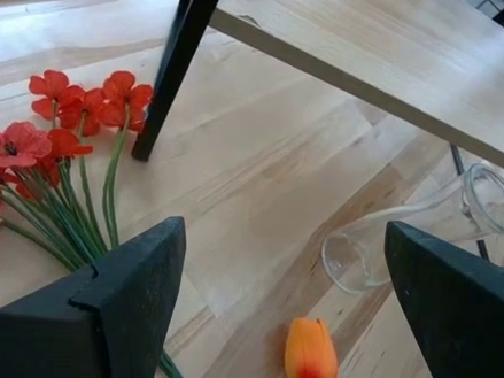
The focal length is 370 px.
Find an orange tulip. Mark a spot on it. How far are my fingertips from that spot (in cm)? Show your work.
Where the fingertips would meet: pixel (292, 239), depth ≈ 11.0 cm
Orange tulip: pixel (309, 347), depth ≈ 24.9 cm
Ahead = object depth - fingertip depth = 24.9 - 11.0 = 13.9 cm
Right of the fingertips ≈ 2.5 cm
Down from the fingertips ≈ 9.7 cm
Total distance = √(ahead² + right² + down²) = √(13.9² + 2.5² + 9.7²) = 17.1 cm
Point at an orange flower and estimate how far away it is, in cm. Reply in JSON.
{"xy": [52, 86], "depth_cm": 26.0}
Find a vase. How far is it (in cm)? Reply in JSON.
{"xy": [473, 209], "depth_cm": 23.4}
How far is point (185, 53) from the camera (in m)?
0.20
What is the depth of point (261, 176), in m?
0.34
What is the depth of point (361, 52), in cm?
21.8
